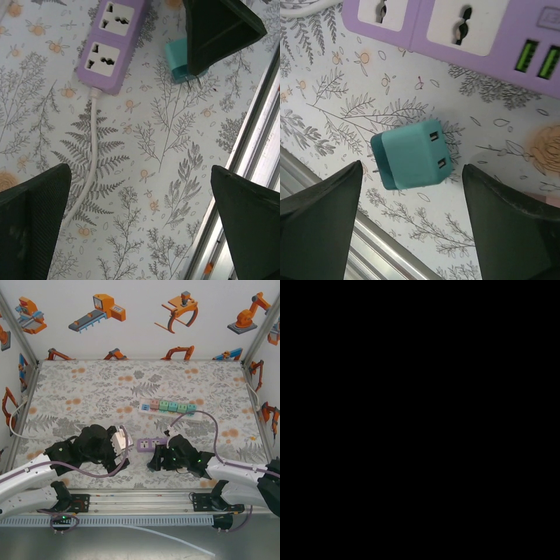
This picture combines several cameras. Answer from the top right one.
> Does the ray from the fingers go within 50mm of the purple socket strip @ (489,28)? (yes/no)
no
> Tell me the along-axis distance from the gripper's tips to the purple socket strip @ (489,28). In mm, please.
19mm
